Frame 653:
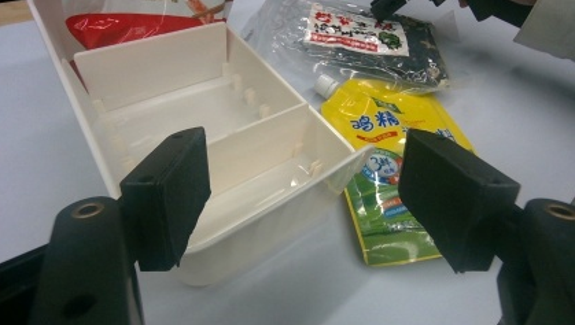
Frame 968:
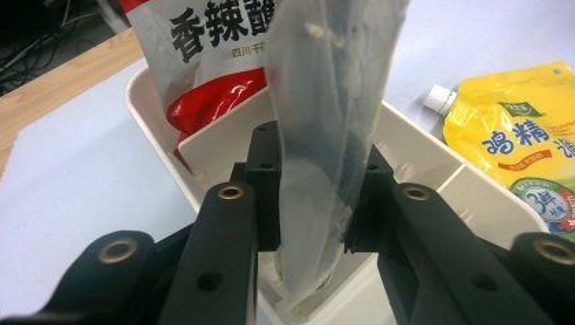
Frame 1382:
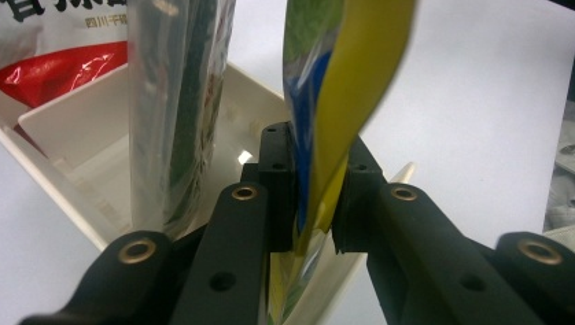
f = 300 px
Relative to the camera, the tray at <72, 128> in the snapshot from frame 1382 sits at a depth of 194 mm.
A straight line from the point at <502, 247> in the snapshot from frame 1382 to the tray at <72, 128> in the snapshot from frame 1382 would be 232 mm long.
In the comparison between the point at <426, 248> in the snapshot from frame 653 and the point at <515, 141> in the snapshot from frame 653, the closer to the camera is the point at <426, 248> in the snapshot from frame 653.
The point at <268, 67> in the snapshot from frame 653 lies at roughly 251 mm from the camera.
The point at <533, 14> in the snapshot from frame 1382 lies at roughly 440 mm from the camera.
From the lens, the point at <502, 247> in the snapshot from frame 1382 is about 62 mm away.
